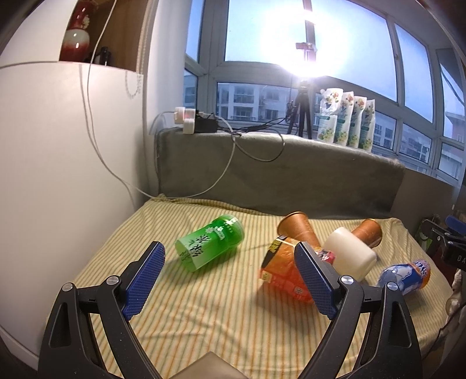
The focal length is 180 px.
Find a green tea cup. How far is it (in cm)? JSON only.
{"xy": [210, 246], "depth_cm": 27.3}
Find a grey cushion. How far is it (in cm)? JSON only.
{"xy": [279, 174], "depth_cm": 46.6}
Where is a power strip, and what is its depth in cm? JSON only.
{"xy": [190, 119], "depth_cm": 45.4}
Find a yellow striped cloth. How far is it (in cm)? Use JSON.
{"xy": [203, 324], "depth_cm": 18.7}
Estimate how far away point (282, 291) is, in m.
0.243
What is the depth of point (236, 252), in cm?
32.8
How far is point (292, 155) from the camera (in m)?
0.445
